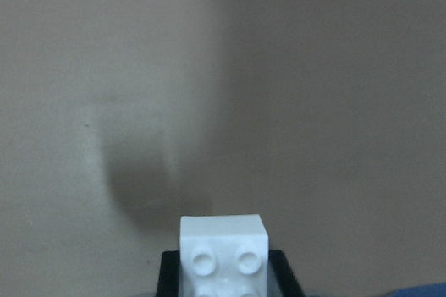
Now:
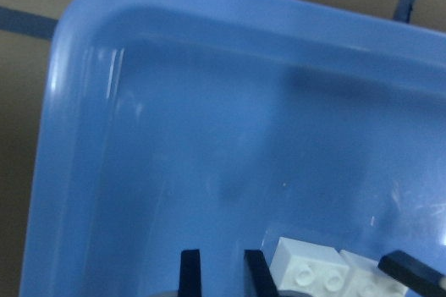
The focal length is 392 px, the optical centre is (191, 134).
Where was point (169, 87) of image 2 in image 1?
out of view
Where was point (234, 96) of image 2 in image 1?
out of view
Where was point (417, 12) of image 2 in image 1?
out of view
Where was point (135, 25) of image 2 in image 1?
out of view
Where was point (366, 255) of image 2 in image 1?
out of view
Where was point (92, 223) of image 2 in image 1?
out of view
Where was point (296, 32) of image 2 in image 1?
out of view
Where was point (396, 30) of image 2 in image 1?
out of view
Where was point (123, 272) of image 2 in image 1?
out of view
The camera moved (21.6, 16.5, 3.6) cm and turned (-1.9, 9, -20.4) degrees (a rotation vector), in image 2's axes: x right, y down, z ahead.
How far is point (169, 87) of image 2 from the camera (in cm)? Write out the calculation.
Same point in image 1: out of view, so can't triangulate
Depth by eye ≈ 18.7 cm
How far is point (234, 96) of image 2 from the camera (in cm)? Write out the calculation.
Same point in image 1: out of view, so can't triangulate
Depth by eye ≈ 19.0 cm
